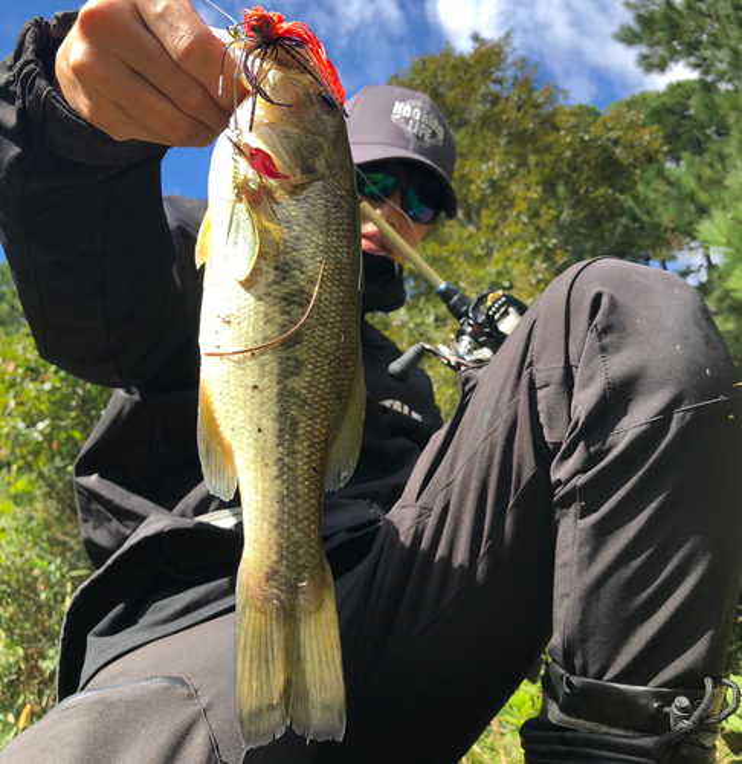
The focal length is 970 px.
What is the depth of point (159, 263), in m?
0.995
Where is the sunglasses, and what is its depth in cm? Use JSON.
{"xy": [409, 194], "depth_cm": 141.4}
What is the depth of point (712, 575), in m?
0.803
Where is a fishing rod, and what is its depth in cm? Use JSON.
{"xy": [464, 309], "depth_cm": 132.1}
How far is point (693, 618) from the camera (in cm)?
80.1
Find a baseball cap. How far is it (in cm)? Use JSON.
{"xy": [402, 133], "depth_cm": 139.3}
